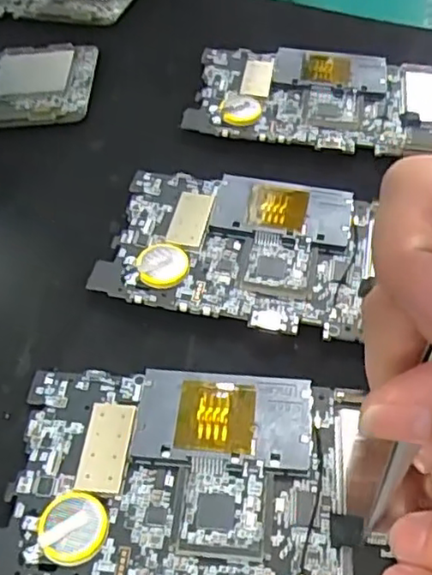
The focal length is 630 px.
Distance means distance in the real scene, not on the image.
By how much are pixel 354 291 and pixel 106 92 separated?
17.5cm

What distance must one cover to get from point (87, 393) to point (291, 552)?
8.5 cm

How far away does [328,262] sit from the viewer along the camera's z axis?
25.0 centimetres

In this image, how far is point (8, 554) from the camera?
0.185 meters

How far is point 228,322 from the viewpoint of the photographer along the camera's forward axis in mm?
237

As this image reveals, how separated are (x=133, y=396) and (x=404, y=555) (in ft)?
0.324

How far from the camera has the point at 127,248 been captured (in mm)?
254

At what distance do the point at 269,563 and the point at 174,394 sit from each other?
6.1 centimetres

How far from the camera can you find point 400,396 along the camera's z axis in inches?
5.89

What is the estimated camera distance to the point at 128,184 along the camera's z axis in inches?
11.21

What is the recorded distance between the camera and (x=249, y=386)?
0.215 metres

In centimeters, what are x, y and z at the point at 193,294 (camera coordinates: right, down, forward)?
(-0.9, 0.3, 24.1)

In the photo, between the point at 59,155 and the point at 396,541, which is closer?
the point at 396,541

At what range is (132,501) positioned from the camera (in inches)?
7.65

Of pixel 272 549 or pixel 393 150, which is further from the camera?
pixel 393 150

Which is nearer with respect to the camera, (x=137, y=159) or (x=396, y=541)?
(x=396, y=541)

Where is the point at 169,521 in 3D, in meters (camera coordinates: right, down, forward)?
(-0.014, 0.071, 0.190)

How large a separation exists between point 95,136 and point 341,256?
0.136 metres

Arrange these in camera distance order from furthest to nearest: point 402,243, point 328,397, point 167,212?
1. point 167,212
2. point 328,397
3. point 402,243

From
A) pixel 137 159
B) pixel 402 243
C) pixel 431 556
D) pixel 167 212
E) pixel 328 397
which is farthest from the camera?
pixel 137 159

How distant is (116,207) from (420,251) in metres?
0.165

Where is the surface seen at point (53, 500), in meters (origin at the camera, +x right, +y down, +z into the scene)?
(-0.050, 0.065, 0.193)

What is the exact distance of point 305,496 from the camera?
7.61 inches
